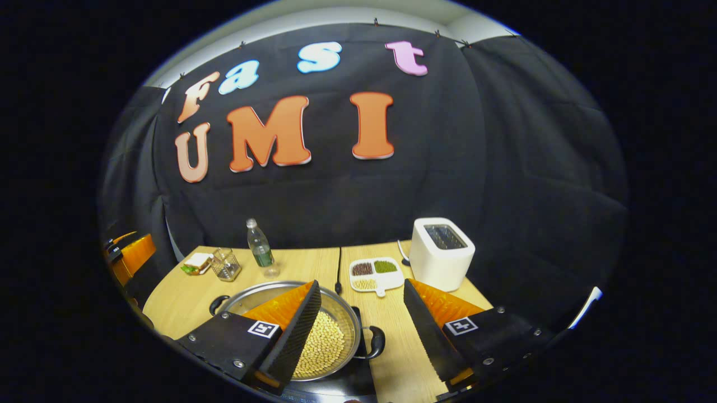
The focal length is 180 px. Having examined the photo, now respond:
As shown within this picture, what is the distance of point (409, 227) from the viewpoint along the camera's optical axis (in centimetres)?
71.7

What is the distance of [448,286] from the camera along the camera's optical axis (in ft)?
1.21

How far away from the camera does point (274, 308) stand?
0.10 meters

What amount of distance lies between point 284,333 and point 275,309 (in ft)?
0.09

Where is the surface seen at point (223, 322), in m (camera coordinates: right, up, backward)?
(-0.072, -0.063, -0.063)

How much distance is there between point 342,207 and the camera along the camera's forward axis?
0.65 meters

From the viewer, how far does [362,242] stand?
0.72 meters

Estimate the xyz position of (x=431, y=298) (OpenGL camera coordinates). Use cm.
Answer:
(5.1, -6.1, -10.7)

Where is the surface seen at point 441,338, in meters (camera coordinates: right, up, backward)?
(0.041, -0.066, -0.064)

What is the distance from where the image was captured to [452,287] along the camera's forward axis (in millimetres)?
371

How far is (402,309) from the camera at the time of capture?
35.7cm

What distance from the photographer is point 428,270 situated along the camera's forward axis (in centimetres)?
36.4

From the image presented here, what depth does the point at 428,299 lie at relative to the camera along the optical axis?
10.8 cm

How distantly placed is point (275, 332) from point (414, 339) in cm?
33.0
